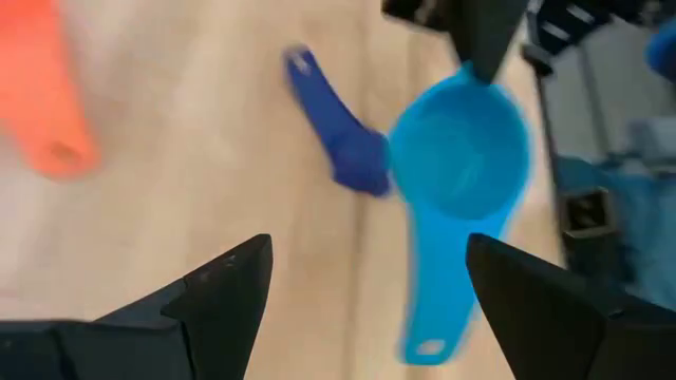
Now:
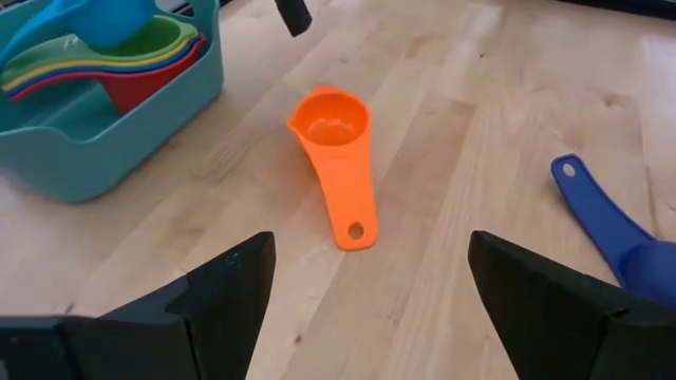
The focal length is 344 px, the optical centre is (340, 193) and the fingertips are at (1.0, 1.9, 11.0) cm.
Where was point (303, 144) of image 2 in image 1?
out of view
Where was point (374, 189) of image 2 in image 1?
[80, 94]
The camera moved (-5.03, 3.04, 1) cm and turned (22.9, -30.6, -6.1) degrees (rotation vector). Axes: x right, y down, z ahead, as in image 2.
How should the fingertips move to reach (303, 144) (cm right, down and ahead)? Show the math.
Same point in image 1: out of view, so can't triangulate
Depth by eye ≈ 24.8 cm
Right of the camera = (x - centre x) * depth / focal length = (303 - 340) * 24.8 / 344 = -2.7 cm
Down from the camera = (y - centre y) * depth / focal length = (144 - 193) * 24.8 / 344 = -3.5 cm
From the fingertips = (right, down, depth) - fingertips = (-2.7, -3.5, 24.8) - (1.0, 1.9, 11.0) = (-3.7, -5.4, 13.8) cm
Between the fingers? no
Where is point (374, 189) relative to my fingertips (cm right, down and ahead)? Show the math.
Same point in image 1: (80, 94)
Lens distortion: small
Corrected for the turn = (80, 94) rotated by (-22.9, 30.6, 6.1) degrees = (309, 230)
Parallax in x = 309 - 374 = -65 px
Pixels from centre = 309 - 340 = -31 px
Depth = (focal length * move right - pixels from centre * move ahead) / parallax = (344 * (-5.03) - (-31) * 1) / (-65) = (-1730.32 - (-31)) / (-65) = -1699.32 / (-65) = 26.1 cm
Right of the camera = (x - centre x) * depth / focal length = (374 - 340) * 26.1 / 344 = 2.6 cm
Down from the camera = (y - centre y) * depth / focal length = (189 - 193) * 26.1 / 344 = -0.3 cm
From the fingertips = (right, down, depth) - fingertips = (2.6, -0.3, 26.1) - (1.0, 1.9, 11.0) = (1.6, -2.2, 15.1) cm
Between the fingers? no
